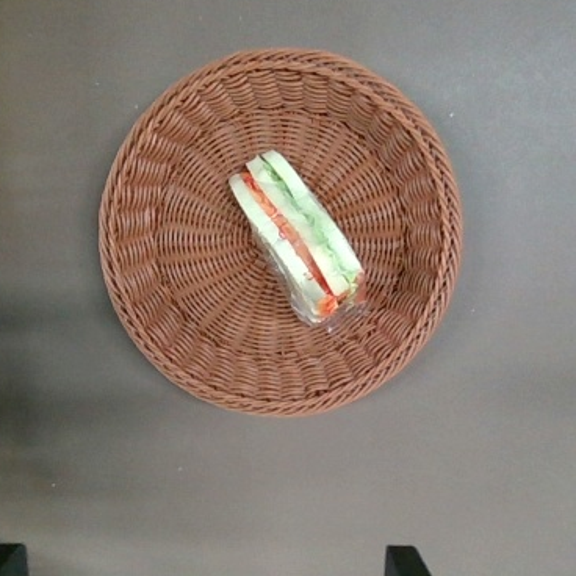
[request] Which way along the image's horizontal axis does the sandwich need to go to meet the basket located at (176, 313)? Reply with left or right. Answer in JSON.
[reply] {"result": "left"}
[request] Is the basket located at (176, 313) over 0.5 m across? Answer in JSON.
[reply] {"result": false}
